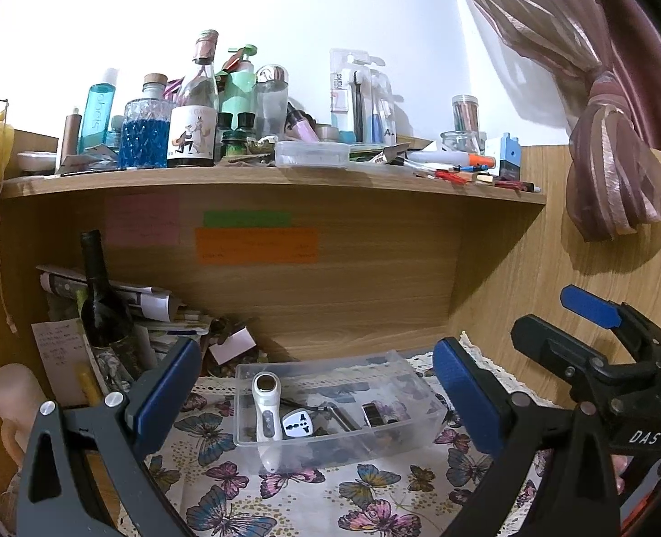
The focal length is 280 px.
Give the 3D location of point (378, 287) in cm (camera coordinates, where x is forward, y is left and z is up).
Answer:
(54.1, -9.4, -3.7)

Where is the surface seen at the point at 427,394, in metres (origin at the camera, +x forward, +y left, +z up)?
(0.339, -0.134, -0.172)

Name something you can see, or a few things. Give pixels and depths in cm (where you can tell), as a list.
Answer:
- wooden shelf (271, 180): 23.0 cm
- dark wine bottle (102, 303): 24.5 cm
- clear plastic bin (413, 440)
- tied curtain (608, 166)
- clear lidded box (312, 154)
- white plug adapter (297, 425): 32.5 cm

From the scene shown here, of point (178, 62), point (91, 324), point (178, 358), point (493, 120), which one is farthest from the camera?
point (493, 120)

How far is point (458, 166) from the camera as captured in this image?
0.971ft

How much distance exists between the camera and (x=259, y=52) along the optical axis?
1.231 ft

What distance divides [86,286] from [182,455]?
25.6 cm

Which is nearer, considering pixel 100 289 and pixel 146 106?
pixel 146 106

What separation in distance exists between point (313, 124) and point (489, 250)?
0.39 m

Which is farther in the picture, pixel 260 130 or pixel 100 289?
pixel 260 130

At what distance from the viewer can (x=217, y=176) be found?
0.706ft

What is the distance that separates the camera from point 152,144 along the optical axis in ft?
0.72

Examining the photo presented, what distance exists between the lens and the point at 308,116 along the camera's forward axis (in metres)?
0.37

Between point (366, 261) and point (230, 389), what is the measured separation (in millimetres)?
329

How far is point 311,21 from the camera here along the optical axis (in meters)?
0.38

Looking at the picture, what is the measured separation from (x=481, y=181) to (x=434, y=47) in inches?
16.17

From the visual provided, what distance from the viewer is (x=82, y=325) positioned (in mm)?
264

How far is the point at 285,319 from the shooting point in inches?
19.93
